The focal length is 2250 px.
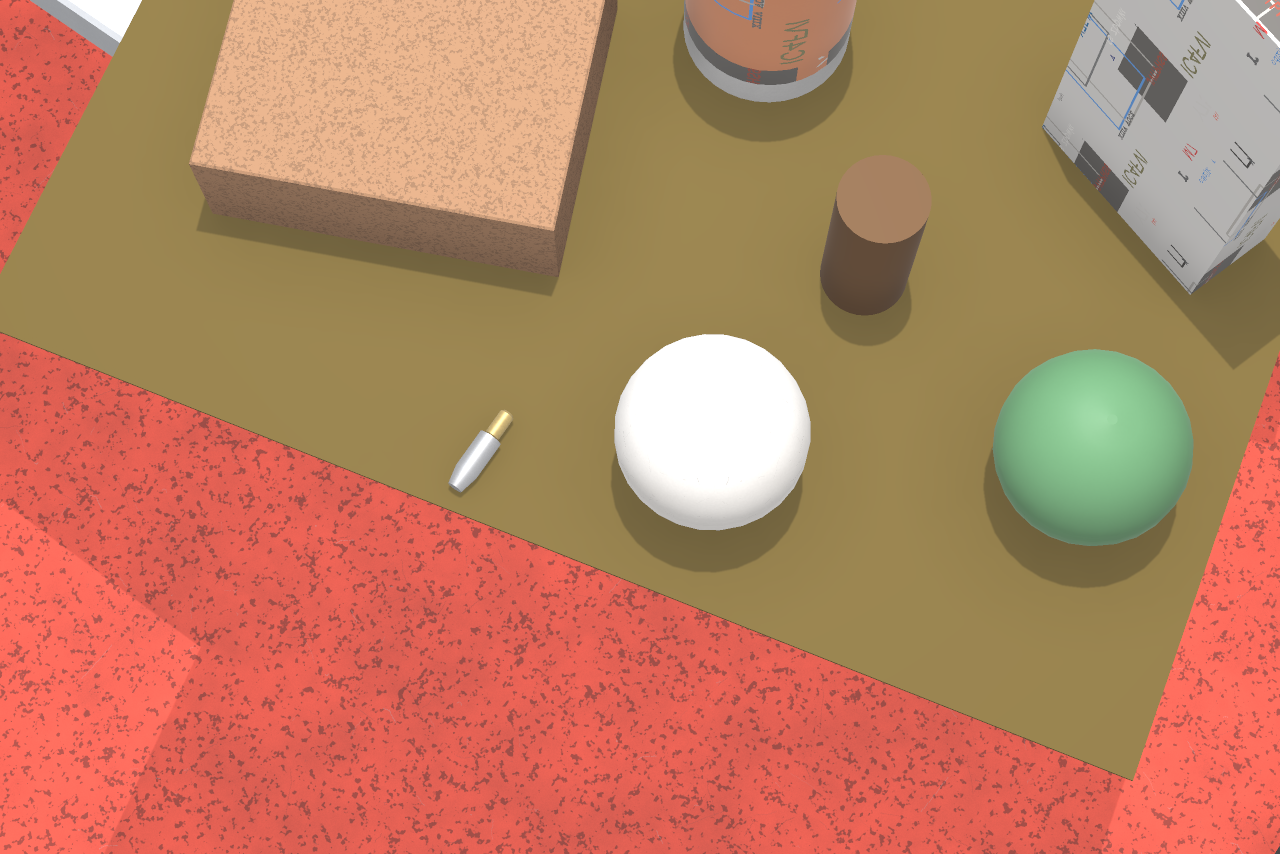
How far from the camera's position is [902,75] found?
83.9cm

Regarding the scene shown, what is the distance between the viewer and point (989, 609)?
0.781 metres

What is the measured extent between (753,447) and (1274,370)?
100.5cm

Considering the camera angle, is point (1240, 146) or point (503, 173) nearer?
point (1240, 146)

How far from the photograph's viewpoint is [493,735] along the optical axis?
1565mm

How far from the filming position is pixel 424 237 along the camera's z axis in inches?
31.60

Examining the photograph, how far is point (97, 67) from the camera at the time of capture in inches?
67.37

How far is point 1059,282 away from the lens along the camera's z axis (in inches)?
32.10

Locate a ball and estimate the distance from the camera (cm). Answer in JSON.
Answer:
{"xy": [712, 432], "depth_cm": 73.1}

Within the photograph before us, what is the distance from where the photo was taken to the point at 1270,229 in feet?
2.654

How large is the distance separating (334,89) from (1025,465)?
27.2cm

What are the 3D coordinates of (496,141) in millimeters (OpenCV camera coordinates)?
(-50, -99, 780)

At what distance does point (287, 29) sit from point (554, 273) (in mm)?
128

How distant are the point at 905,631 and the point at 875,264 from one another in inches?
5.02

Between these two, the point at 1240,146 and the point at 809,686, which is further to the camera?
the point at 809,686

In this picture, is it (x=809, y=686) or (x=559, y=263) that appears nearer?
(x=559, y=263)

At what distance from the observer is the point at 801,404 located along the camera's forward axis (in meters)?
0.752

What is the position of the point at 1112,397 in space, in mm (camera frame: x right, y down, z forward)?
(154, -10, 734)
